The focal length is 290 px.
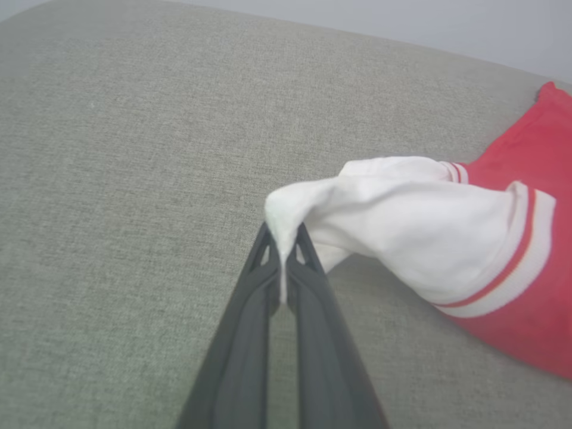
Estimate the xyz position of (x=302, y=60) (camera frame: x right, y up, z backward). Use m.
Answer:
(0.016, 0.150, -0.277)

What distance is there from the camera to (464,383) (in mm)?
136

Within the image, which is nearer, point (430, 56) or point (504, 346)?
point (504, 346)

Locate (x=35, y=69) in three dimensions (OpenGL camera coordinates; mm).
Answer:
(-201, 116, -226)

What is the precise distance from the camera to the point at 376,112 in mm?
234

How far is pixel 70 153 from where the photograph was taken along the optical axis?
177 mm

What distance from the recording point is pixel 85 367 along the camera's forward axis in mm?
123

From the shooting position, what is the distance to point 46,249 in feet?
0.473

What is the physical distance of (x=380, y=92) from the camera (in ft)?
0.833

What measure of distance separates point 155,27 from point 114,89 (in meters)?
0.123

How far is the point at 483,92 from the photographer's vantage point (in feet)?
0.937

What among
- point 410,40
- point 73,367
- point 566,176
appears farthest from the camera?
point 410,40

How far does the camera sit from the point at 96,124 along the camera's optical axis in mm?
193

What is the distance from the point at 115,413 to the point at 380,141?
21.4 cm

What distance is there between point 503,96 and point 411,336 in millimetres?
284

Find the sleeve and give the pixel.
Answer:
(409,221)

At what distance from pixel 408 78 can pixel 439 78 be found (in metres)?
0.040

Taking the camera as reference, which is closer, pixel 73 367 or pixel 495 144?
pixel 73 367

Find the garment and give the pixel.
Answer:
(569,249)
